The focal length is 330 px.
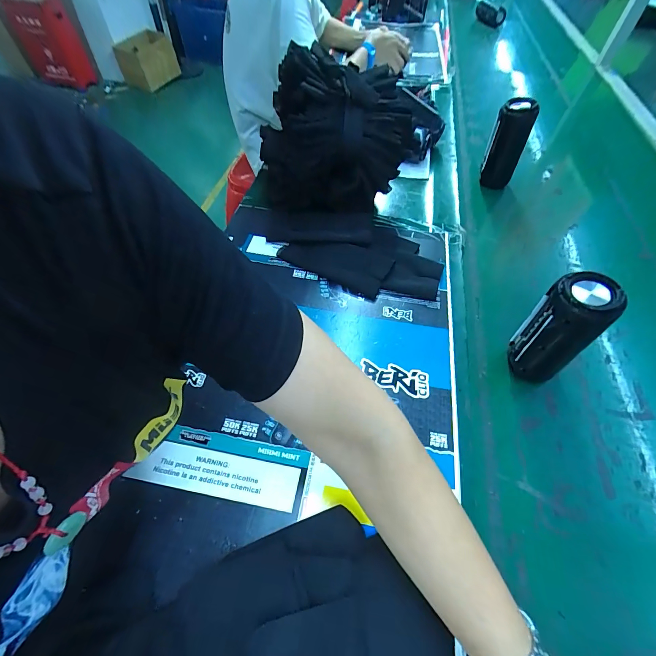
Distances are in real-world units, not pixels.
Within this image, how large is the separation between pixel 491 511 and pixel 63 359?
38.5 cm

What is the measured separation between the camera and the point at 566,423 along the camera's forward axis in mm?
391

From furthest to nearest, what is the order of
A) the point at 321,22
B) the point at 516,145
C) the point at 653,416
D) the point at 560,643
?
1. the point at 321,22
2. the point at 516,145
3. the point at 653,416
4. the point at 560,643

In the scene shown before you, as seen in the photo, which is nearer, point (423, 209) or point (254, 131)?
point (423, 209)

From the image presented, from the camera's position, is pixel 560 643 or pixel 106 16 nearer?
pixel 560 643

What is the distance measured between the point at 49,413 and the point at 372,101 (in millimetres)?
501

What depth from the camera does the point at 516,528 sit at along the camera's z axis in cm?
33.2

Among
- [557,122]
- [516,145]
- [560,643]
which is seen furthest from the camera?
[557,122]

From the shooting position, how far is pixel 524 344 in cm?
39.7

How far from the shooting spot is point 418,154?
63.7 centimetres

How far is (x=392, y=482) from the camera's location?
24.4 cm

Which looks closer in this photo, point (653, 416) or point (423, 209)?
point (653, 416)

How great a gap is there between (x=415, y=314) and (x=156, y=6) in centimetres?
233.6

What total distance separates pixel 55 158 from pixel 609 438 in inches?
21.18

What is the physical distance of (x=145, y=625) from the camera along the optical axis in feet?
0.845

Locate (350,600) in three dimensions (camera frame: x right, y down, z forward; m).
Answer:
(0.018, 0.212, 0.259)

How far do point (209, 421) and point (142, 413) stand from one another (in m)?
0.147

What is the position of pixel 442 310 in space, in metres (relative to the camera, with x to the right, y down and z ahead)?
(0.163, -0.025, 0.476)

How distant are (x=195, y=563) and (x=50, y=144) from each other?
1.056 ft

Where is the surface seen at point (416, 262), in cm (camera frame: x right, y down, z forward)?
(13.7, -10.1, 51.6)

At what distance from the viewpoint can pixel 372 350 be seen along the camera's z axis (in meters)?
0.436

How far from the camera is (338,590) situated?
0.264 m

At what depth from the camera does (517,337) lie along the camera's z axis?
1.363 ft
